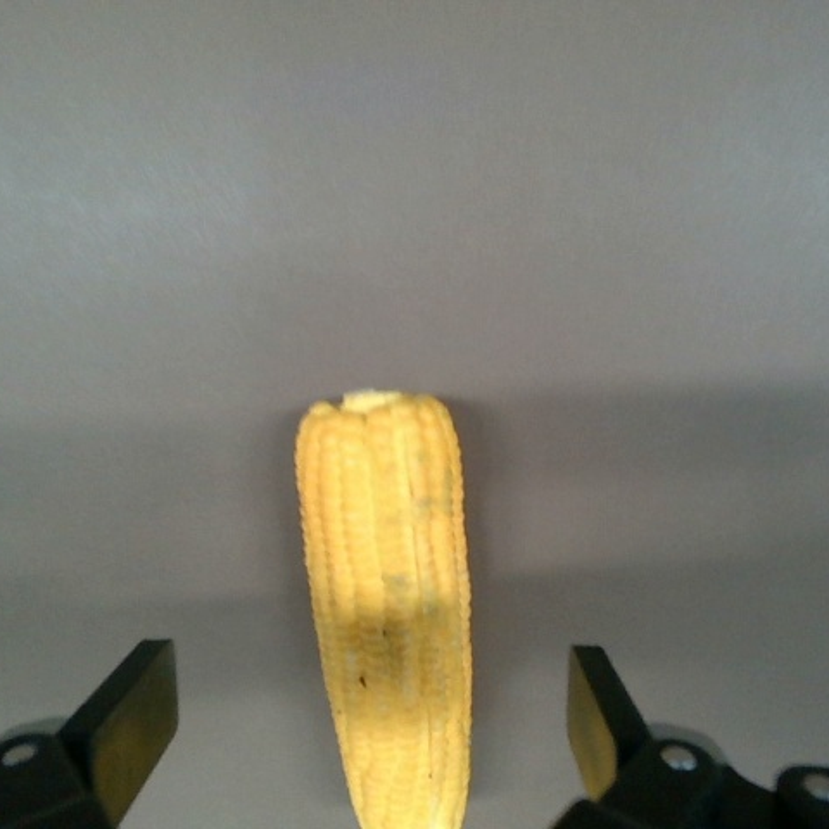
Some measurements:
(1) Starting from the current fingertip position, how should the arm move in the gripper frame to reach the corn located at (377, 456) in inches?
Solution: left 0.1 / up 1.8 / forward 1.2
